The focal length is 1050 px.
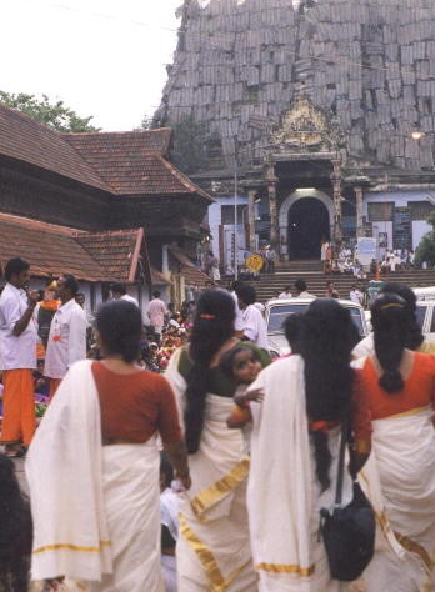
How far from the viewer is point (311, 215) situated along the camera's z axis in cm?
5862

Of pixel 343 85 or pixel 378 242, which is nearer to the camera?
pixel 378 242

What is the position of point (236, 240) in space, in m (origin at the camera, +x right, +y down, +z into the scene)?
(1.04, -2.98, 56.12)

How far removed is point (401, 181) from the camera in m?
56.6

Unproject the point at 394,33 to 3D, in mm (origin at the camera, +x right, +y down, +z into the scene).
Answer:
(12563, -18689, 74037)

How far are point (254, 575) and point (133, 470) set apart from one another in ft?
4.38

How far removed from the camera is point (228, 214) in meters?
57.3

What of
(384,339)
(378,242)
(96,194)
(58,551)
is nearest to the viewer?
(58,551)

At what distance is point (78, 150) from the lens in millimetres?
34141

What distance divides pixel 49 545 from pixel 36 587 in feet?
3.01

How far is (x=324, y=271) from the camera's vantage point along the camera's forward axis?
47.6 m

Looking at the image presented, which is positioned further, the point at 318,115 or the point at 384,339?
the point at 318,115

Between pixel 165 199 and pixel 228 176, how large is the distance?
26.1 metres

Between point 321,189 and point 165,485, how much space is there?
168ft

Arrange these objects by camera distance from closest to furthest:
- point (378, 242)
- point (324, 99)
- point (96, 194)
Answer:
point (96, 194) < point (378, 242) < point (324, 99)

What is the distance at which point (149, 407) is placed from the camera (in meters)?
4.26

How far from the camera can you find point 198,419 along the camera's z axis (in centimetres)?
510

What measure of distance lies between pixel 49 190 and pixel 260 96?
46.2 metres

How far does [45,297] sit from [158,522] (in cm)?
1060

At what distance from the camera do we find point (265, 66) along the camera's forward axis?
72.5 metres

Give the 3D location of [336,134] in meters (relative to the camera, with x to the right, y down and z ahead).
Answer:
(6.37, -8.64, 55.75)

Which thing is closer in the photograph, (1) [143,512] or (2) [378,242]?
(1) [143,512]

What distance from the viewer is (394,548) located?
4989 millimetres
